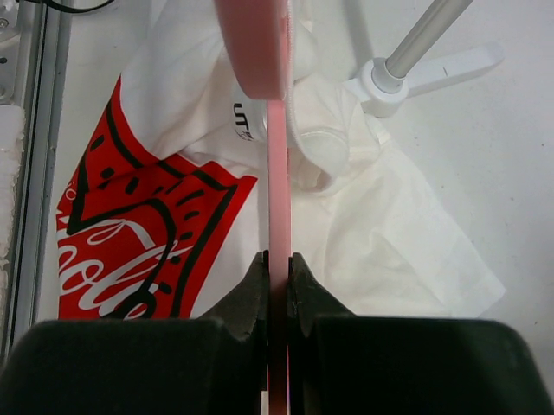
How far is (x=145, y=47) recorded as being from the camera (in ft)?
0.75

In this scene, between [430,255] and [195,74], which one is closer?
[195,74]

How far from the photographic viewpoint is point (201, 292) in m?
0.23

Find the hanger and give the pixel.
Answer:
[278, 191]

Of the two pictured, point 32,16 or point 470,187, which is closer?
point 32,16

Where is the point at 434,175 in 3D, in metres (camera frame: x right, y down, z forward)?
(0.163, -0.037, 0.360)

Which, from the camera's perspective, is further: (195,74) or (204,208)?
(204,208)

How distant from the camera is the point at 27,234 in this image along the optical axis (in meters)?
0.26

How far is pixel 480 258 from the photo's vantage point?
1.125 ft

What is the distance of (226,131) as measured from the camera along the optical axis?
256 mm

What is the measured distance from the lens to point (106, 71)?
30.7 centimetres

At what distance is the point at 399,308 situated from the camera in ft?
0.85

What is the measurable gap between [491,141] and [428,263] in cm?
18.3

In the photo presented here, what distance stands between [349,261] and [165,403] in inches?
10.54

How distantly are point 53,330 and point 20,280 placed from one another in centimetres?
27.1

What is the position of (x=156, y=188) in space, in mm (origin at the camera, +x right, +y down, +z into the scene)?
(-97, -17, 263)

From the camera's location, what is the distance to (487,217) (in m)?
0.36
